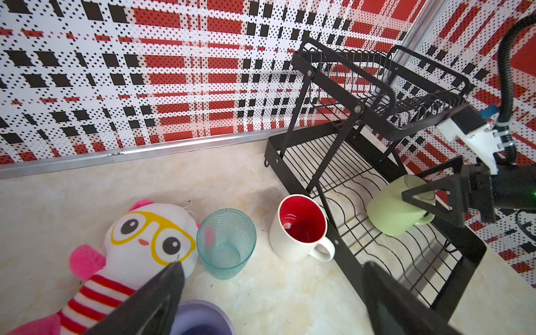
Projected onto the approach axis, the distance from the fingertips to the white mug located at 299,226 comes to 21.7 cm.
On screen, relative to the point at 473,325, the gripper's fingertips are higher.
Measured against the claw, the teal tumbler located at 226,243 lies left.
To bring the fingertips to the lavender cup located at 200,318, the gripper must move 7.6 cm to the left, 14.2 cm down and 4.9 cm forward.
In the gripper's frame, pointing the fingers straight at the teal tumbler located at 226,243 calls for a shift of 7.7 cm to the left and 17.4 cm down.
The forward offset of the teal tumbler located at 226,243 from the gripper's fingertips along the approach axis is 17.3 cm.
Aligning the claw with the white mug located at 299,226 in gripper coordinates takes 5.6 cm to the right and 17.9 cm down.
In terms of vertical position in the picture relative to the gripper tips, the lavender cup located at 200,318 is further down.
